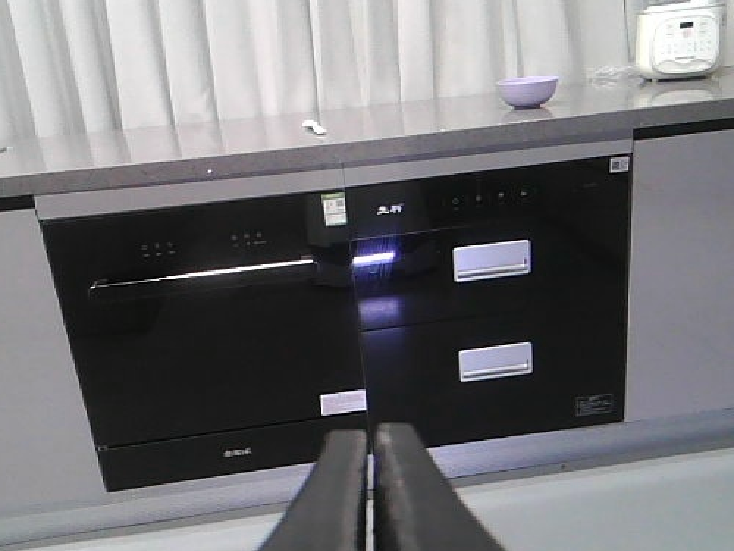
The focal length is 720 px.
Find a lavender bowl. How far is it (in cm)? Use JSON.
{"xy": [527, 90], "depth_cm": 155.2}
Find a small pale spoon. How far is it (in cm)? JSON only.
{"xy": [311, 125], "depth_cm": 160.8}
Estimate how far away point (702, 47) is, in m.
1.761
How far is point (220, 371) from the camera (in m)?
1.541
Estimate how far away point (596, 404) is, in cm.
167.6
